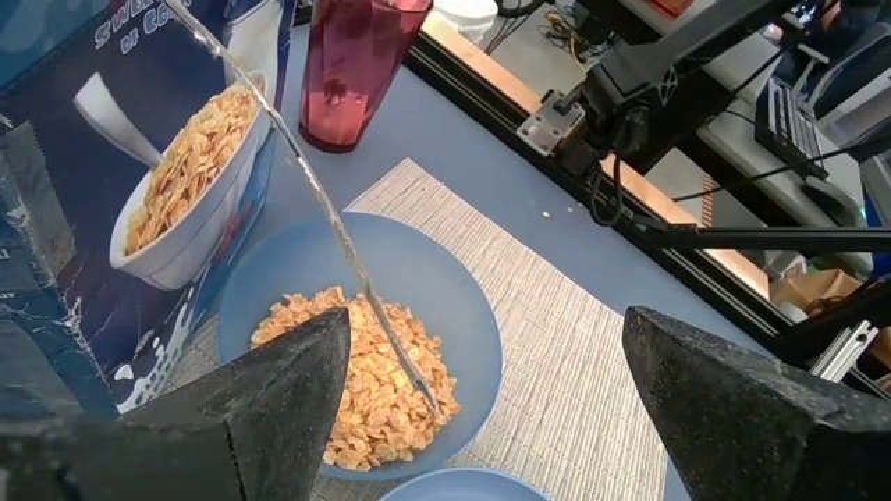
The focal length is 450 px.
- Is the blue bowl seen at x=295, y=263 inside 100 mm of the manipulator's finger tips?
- no
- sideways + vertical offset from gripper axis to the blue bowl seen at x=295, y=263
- left by 116 mm, then down by 56 mm
